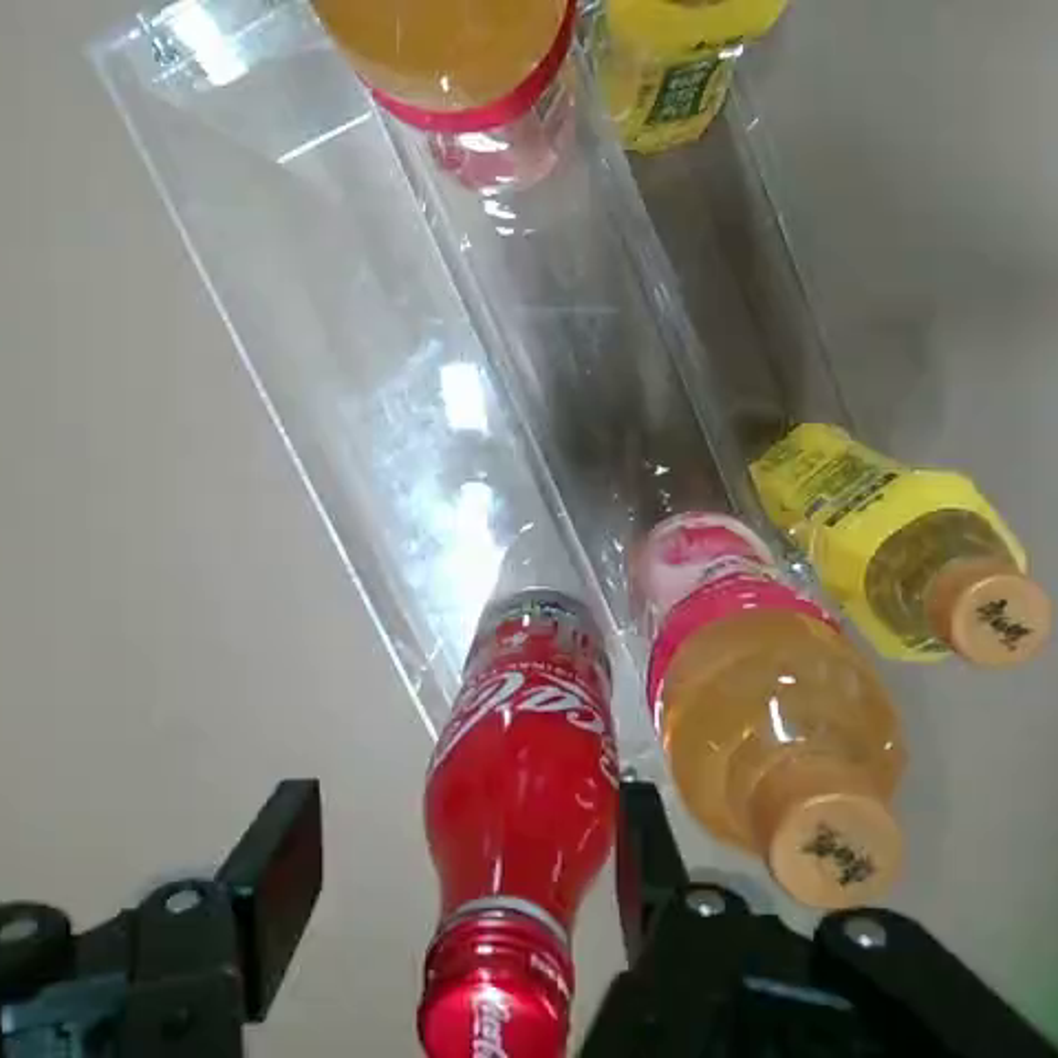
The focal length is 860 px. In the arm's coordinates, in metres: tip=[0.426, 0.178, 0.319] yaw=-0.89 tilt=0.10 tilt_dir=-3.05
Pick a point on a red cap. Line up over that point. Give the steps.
Red cap: at (497, 1012)
Going straight down, the gripper lands at: (521, 612)
Error right in the picture ≈ 0.006 m (as if seen from straight overhead; perspective puts the point's pixel left of the landing spot)
Error up in the picture ≈ -0.028 m
Picture right, in the arm's axes = (cos(yaw), sin(yaw)) = (cos(-0.89), sin(-0.89)) = (0.629, -0.777)
Picture up, in the arm's axes = (-sin(yaw), cos(yaw)) = (0.777, 0.629)
Move = error right × picture right + error up × picture up = 0.006 × (0.629, -0.777) + (-0.028) × (0.777, 0.629) = (-0.018, -0.022) m
New position = tip + move = (0.426, 0.178) + (-0.018, -0.022) = (0.408, 0.156) m
Length of the move = √((-0.018)² + (-0.022)²) = 0.028 m
Already lined up (within 0.02 m)? 0.028 ≥ 0.02, so no
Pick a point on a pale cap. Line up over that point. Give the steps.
Pale cap: at (834, 847)
Going straight down, the gripper lands at: (521, 612)
Error right in the picture ≈ 0.075 m
Error up in the picture ≈ -0.022 m
Picture right, in the arm's axes = (cos(yaw), sin(yaw)) = (cos(-0.89), sin(-0.89)) = (0.629, -0.777)
Picture up, in the arm's axes = (-sin(yaw), cos(yaw)) = (0.777, 0.629)
Move = error right × picture right + error up × picture up = 0.075 × (0.629, -0.777) + (-0.022) × (0.777, 0.629) = (0.030, -0.072) m
New position = tip + move = (0.426, 0.178) + (0.030, -0.072) = (0.456, 0.106) m
Length of the move = √(0.030² + (-0.072)²) = 0.078 m
Already lined up (within 0.02 m)? 0.078 ≥ 0.02, so no
